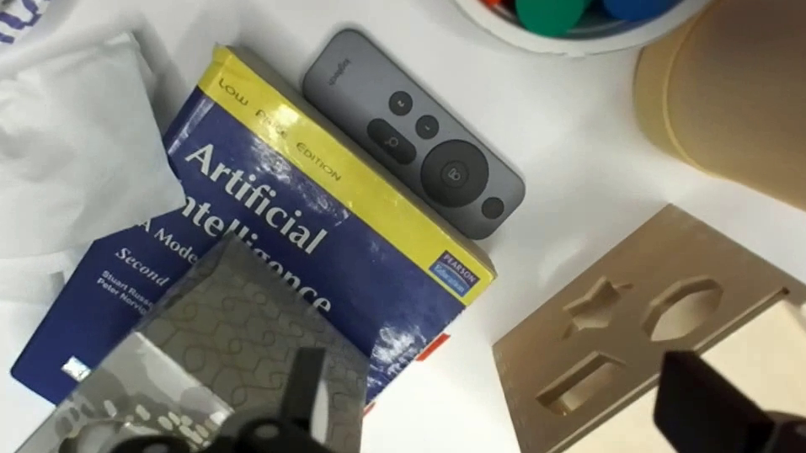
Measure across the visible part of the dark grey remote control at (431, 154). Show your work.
Physical size: about 14.1 cm
Edge pixels: (320, 53), (504, 220)
Apparent size = sqrt((504 - 320)^2 + (220 - 53)^2) = 248 px
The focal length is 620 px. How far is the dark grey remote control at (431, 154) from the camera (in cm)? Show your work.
Depth = focal length * physical size / apparent size = 620 * 14.1 / 248 = 35.2 cm
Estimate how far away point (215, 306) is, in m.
0.26
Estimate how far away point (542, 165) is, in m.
0.36
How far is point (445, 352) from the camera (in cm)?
40.9
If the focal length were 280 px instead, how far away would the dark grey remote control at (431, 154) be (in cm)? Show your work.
Depth = focal length * physical size / apparent size = 280 * 14.1 / 248 = 15.9 cm
